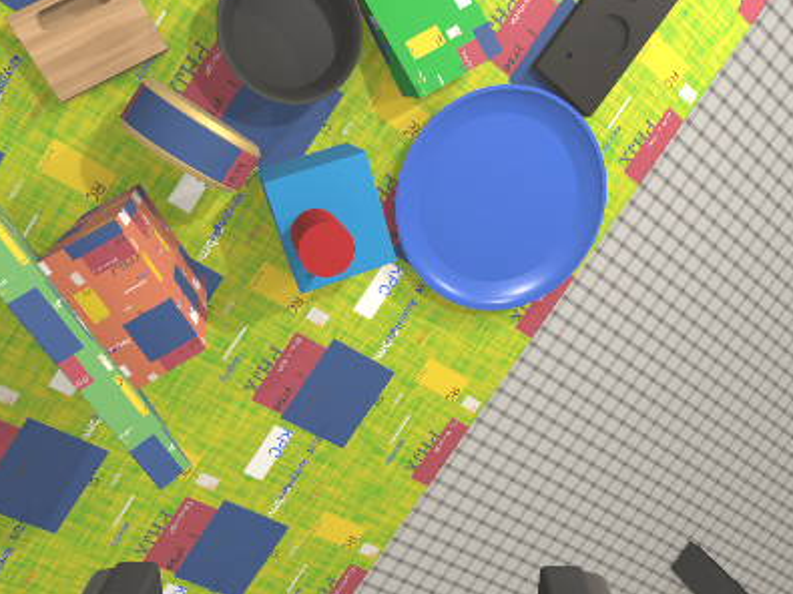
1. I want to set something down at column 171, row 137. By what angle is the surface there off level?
14°
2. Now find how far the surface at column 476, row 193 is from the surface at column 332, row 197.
0.145 m
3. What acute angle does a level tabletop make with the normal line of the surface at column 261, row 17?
90°
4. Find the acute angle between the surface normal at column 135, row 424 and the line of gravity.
17°
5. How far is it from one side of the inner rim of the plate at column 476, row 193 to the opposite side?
0.177 m
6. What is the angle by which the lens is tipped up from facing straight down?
23°
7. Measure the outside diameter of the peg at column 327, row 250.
0.035 m
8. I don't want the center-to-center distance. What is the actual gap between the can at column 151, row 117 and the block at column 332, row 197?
0.007 m
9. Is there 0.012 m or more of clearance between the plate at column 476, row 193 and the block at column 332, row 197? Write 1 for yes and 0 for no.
1
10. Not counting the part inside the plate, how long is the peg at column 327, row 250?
0.047 m
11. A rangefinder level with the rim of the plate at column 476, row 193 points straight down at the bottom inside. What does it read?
0.011 m
